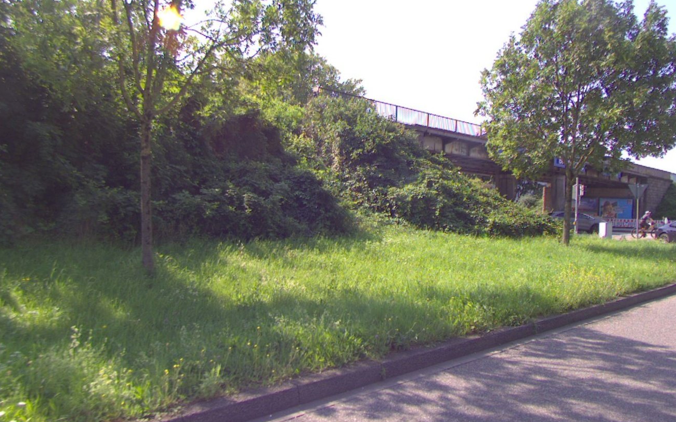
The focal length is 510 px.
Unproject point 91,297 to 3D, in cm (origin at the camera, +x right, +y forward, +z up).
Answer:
(-308, 627, -105)

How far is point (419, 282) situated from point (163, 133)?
24.5 feet

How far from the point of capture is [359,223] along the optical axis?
14408 millimetres

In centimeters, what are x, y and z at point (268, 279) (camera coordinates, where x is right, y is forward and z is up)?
(-110, 802, -103)

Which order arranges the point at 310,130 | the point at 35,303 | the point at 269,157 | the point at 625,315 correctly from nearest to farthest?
the point at 35,303
the point at 625,315
the point at 269,157
the point at 310,130

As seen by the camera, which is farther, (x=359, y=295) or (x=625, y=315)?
(x=625, y=315)

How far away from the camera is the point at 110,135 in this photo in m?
11.3

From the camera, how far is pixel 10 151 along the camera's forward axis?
33.5 ft

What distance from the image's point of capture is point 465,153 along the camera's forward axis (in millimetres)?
38726

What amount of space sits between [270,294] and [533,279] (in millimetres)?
4428

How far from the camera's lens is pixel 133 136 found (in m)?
12.0

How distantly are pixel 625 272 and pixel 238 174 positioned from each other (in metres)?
8.85

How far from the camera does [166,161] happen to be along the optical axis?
12.2 m

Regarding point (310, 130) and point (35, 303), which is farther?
point (310, 130)

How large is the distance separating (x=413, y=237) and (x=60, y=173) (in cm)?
838

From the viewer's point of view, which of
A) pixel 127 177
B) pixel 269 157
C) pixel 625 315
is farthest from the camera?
pixel 269 157

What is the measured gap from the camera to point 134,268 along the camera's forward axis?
7672 millimetres

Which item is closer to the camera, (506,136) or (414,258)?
(414,258)

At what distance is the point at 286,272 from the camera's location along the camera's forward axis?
884cm

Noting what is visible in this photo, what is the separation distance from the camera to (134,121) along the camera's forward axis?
1262 cm

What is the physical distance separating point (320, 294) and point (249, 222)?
4445 millimetres

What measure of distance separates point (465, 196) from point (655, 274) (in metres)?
8.35

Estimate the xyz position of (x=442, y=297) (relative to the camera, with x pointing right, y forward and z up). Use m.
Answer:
(1.45, 7.26, -1.17)
